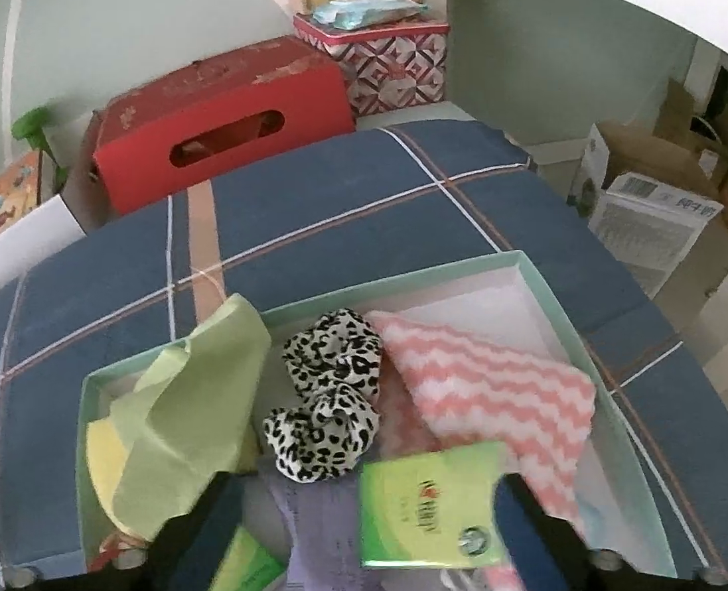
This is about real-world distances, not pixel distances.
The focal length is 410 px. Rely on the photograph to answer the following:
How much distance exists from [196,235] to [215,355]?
195 millimetres

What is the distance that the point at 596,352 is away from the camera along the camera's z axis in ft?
0.751

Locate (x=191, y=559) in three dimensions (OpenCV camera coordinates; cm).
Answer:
(-3.6, 5.3, 6.5)

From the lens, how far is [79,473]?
0.176 metres

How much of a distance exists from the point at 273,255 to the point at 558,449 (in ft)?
0.772

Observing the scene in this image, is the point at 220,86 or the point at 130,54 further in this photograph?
the point at 130,54

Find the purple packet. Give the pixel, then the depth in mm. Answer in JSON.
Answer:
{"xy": [330, 570], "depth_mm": 142}

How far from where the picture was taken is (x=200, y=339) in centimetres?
17.0

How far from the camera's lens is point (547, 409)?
0.551 feet

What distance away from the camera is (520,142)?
103.3 centimetres

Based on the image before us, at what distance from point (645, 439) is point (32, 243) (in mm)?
619

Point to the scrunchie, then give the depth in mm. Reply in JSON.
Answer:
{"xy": [330, 391], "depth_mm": 181}

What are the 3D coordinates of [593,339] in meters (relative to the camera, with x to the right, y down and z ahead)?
(0.149, 0.024, 0.235)

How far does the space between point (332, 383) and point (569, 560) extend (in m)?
0.136

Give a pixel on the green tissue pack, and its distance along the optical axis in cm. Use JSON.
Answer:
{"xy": [430, 507], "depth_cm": 13.5}

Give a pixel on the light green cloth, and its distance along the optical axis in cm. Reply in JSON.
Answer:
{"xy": [191, 404], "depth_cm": 16.3}

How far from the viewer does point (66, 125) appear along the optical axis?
1.774 ft

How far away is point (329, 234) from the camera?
31.2 cm

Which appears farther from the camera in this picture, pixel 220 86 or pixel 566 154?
pixel 566 154

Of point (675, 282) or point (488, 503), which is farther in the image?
point (675, 282)

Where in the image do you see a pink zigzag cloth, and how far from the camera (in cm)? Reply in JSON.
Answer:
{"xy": [490, 391], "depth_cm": 16.6}

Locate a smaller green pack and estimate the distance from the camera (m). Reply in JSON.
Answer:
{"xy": [244, 577], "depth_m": 0.145}

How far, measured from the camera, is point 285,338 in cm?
24.2
